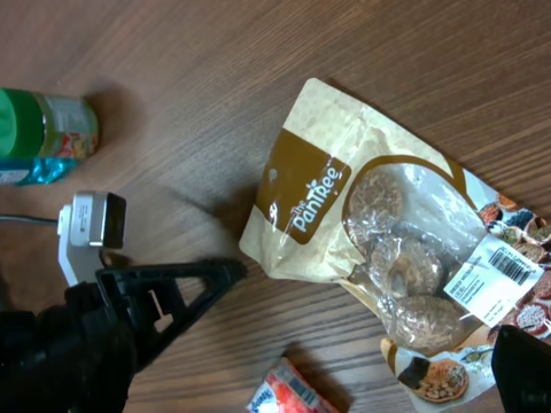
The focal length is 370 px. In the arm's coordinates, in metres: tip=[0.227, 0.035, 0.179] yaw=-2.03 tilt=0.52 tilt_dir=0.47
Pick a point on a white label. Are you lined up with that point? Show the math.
White label: at (497, 275)
Spot straight below the gripper: (423, 227)
Offset right in the picture ≈ 0.048 m
Offset up in the picture ≈ -0.027 m
Picture right, in the arm's axes = (cos(yaw), sin(yaw)) = (cos(-2.03), sin(-2.03)) = (-0.443, -0.896)
Picture up, in the arm's axes = (-sin(yaw), cos(yaw)) = (0.896, -0.443)
Move = offset right × picture right + offset up × picture up = 0.048 × (-0.443, -0.896) + (-0.027) × (0.896, -0.443) = (-0.045, -0.031) m
New position = tip + move = (0.227, 0.035) + (-0.045, -0.031) = (0.182, 0.004) m
Length of the move = √((-0.045)² + (-0.031)²) = 0.055 m
Lined up (within 0.02 m)? 0.055 ≥ 0.02, so no
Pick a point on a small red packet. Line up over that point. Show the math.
Small red packet: at (286, 395)
Spot straight below the gripper: (423, 227)
Offset right in the picture ≈ -0.102 m
Offset up in the picture ≈ -0.148 m
Picture right, in the arm's axes = (cos(yaw), sin(yaw)) = (cos(-2.03), sin(-2.03)) = (-0.443, -0.896)
Picture up, in the arm's axes = (-sin(yaw), cos(yaw)) = (0.896, -0.443)
Move = offset right × picture right + offset up × picture up = -0.102 × (-0.443, -0.896) + (-0.148) × (0.896, -0.443) = (-0.087, 0.157) m
New position = tip + move = (0.227, 0.035) + (-0.087, 0.157) = (0.140, 0.192) m
Length of the move = √((-0.087)² + 0.157²) = 0.179 m
Lined up to begin with (within 0.02 m)? 0.179 ≥ 0.02, so no
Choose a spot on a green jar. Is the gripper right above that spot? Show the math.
Green jar: at (38, 125)
Spot straight below the gripper: (423, 227)
Offset right in the picture ≈ -0.351 m
Offset up in the picture ≈ 0.078 m
Picture right, in the arm's axes = (cos(yaw), sin(yaw)) = (cos(-2.03), sin(-2.03)) = (-0.443, -0.896)
Picture up, in the arm's axes = (-sin(yaw), cos(yaw)) = (0.896, -0.443)
Move = offset right × picture right + offset up × picture up = -0.351 × (-0.443, -0.896) + 0.078 × (0.896, -0.443) = (0.225, 0.280) m
New position = tip + move = (0.227, 0.035) + (0.225, 0.280) = (0.452, 0.315) m
Length of the move = √(0.225² + 0.280²) = 0.359 m
Lined up (within 0.02 m)? 0.359 ≥ 0.02, so no
